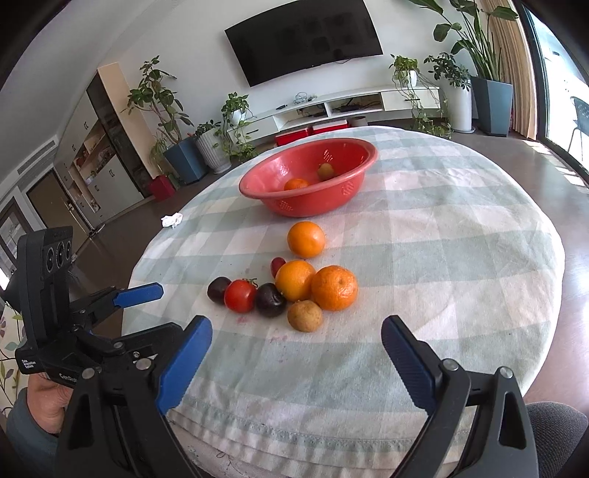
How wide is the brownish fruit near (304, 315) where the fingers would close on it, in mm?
around 28 mm
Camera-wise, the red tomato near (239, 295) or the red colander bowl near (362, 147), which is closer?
the red tomato
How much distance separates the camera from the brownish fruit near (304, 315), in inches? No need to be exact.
around 7 in
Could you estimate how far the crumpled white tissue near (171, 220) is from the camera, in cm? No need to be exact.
around 42 cm
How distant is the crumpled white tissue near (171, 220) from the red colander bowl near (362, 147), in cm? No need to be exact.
around 39 cm
